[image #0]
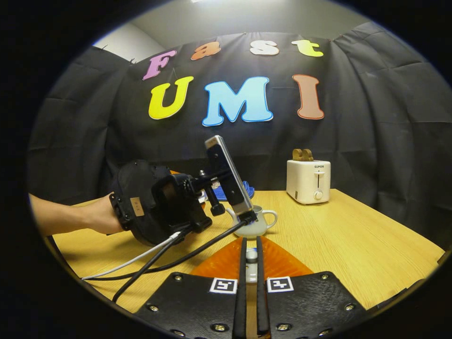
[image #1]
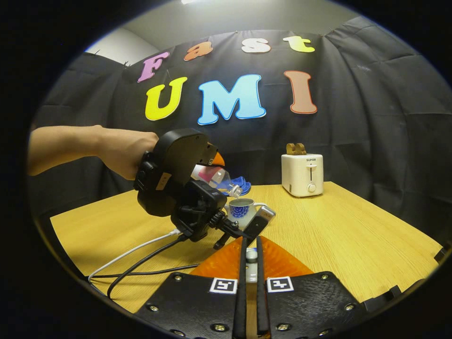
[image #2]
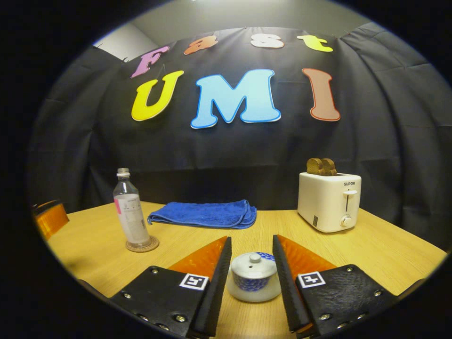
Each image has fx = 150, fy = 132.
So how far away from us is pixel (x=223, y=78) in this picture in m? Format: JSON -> {"estimate_m": 0.561}
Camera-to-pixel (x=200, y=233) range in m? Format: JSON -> {"estimate_m": 0.376}
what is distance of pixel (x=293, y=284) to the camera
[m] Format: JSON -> {"estimate_m": 0.054}
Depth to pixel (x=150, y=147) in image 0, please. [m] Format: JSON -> {"estimate_m": 0.803}
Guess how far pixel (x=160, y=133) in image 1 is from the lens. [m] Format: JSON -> {"estimate_m": 0.802}
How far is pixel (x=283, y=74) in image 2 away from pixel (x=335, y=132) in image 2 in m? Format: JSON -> {"estimate_m": 0.368}
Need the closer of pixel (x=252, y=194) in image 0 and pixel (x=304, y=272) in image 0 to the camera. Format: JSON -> {"estimate": "pixel (x=304, y=272) in image 0"}
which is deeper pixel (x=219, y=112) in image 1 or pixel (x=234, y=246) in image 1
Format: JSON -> {"estimate": "pixel (x=219, y=112) in image 1"}
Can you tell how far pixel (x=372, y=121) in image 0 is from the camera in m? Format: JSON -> {"estimate_m": 0.479}
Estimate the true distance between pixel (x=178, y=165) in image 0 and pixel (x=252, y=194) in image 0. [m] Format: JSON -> {"estimate_m": 0.429}
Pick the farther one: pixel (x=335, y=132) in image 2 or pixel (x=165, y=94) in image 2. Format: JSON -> {"estimate": "pixel (x=165, y=94) in image 2"}
